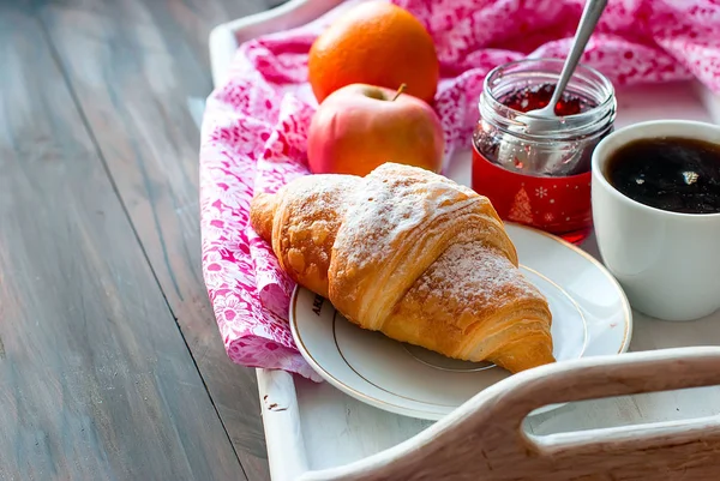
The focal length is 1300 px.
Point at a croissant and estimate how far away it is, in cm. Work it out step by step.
Position in the image: (409, 263)
Edge pixels: (261, 193), (549, 330)
Apparent size = √((549 - 261)² + (330 - 193)²) = 319 px
Physical size ≈ 14.8 cm
Depth = focal length × physical size / apparent size = 1300 × 14.8 / 319 = 60.3 cm
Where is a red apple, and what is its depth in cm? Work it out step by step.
Position in the image: (373, 132)
Edge pixels: (309, 133), (442, 130)
Apparent size = √((442 - 309)² + (133 - 130)²) = 133 px
Physical size ≈ 7.5 cm
Depth = focal length × physical size / apparent size = 1300 × 7.5 / 133 = 73.3 cm
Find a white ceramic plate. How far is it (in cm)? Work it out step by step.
Position in the image: (461, 380)
Edge pixels: (317, 371), (624, 296)
Apparent size = √((624 - 317)² + (371 - 296)²) = 316 px
Physical size ≈ 15.1 cm
Depth = focal length × physical size / apparent size = 1300 × 15.1 / 316 = 62.1 cm
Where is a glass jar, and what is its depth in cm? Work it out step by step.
Position in the image: (540, 152)
Edge pixels: (538, 227), (543, 59)
Apparent size = √((543 - 538)² + (227 - 59)²) = 168 px
Physical size ≈ 9.0 cm
Depth = focal length × physical size / apparent size = 1300 × 9.0 / 168 = 69.6 cm
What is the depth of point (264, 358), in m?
0.625
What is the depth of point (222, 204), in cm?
72.7
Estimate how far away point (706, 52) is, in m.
0.801
